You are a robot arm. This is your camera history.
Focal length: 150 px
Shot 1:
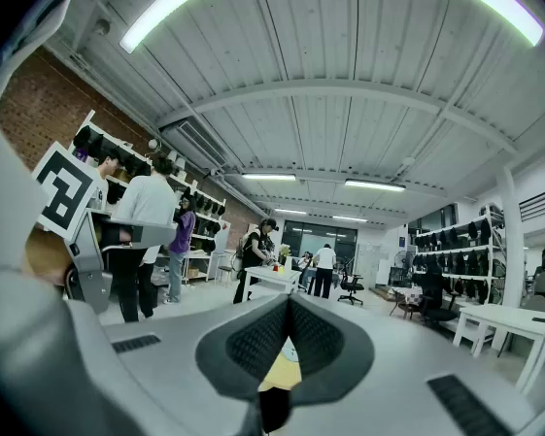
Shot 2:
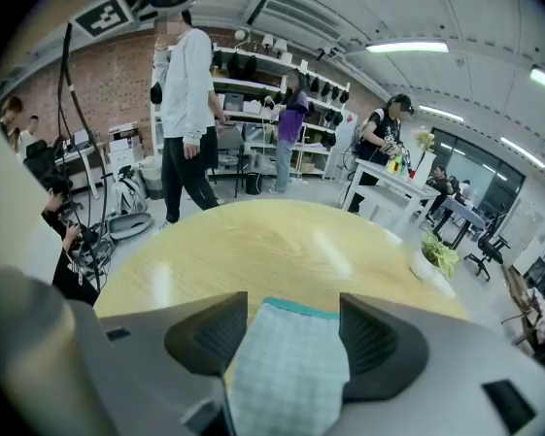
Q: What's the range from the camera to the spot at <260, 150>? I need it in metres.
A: 2.26
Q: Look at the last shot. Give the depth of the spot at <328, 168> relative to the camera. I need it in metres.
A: 3.07
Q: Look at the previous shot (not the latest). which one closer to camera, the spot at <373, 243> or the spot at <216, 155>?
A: spot at <216, 155>
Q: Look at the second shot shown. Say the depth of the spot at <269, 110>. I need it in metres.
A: 1.94
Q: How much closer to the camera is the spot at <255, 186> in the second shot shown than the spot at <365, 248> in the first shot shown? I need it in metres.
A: 2.87
